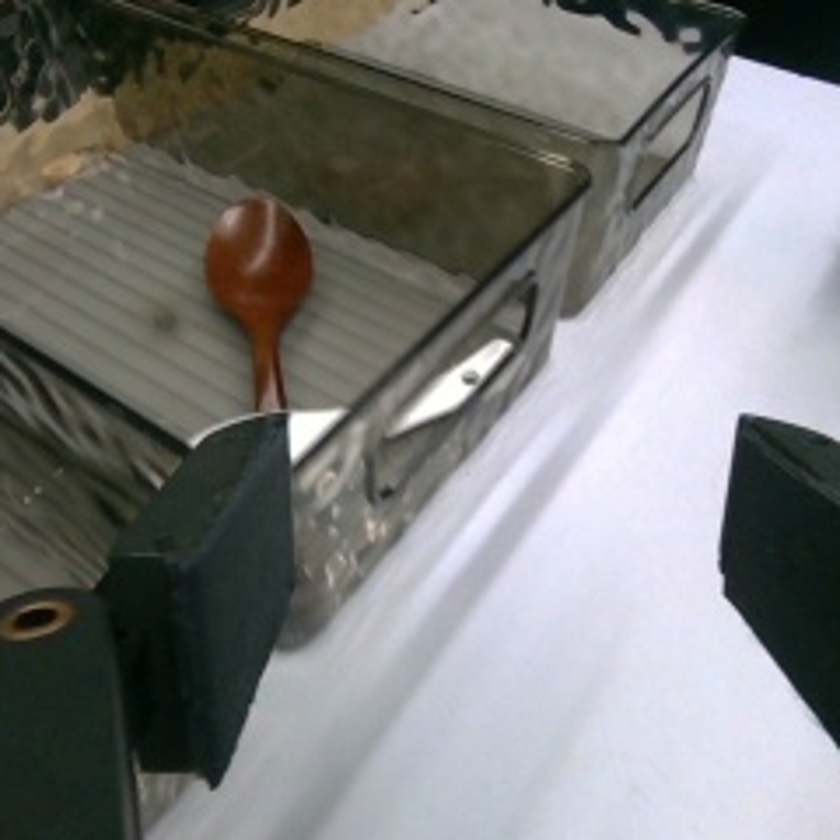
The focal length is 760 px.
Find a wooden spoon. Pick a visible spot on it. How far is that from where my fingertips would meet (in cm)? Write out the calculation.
Where the fingertips would meet: pixel (513, 463), depth ≈ 11.2 cm
Wooden spoon: pixel (260, 271), depth ≈ 28.2 cm
Forward = object depth - fingertip depth = 28.2 - 11.2 = 17.0 cm
Right of the fingertips ≈ -7.8 cm
Down from the fingertips ≈ -6.1 cm
Distance = √(forward² + right² + down²) = √(17.0² + (-7.8)² + (-6.1)²) = 19.7 cm
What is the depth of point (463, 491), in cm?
24.6
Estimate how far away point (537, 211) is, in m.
0.262
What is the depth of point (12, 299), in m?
0.294
